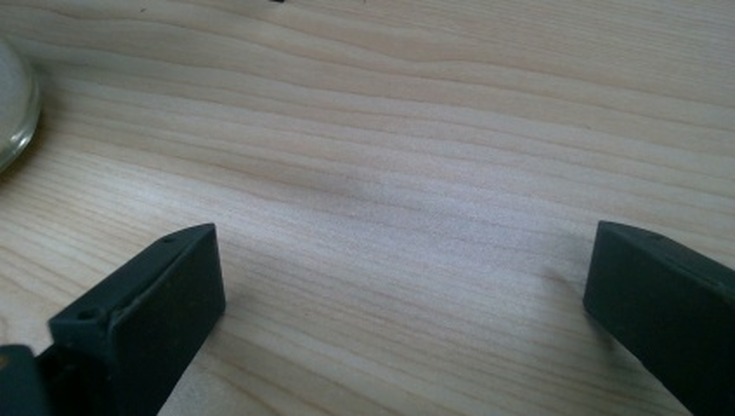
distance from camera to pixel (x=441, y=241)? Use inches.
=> 5.3 inches
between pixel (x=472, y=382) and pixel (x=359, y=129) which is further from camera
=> Pixel (x=359, y=129)
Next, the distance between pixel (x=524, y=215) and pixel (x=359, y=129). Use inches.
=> 2.9 inches
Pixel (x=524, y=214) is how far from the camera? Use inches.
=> 5.4 inches
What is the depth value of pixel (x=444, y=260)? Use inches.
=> 5.1 inches
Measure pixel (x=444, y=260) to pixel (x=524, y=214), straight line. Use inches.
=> 1.4 inches
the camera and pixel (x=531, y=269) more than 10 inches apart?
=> No
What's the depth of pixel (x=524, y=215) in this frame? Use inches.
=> 5.4 inches
